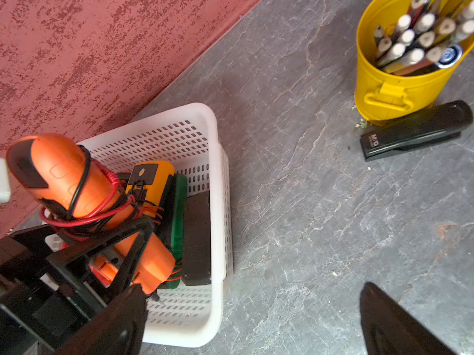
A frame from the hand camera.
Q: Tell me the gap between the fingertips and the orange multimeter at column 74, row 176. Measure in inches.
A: around 6.4 in
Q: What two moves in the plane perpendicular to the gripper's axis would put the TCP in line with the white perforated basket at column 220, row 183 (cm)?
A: 3.5 cm left, 3.6 cm down
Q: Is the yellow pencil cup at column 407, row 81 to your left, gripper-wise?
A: no
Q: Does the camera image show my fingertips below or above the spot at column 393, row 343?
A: above
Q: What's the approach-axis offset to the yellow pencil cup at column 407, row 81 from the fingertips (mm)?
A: around 141 mm
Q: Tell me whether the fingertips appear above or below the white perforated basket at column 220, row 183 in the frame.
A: below
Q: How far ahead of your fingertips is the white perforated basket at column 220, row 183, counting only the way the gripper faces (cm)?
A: around 15.7 cm
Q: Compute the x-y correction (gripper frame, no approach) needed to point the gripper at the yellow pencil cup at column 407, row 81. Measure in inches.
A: 5.3 in right, 2.7 in up
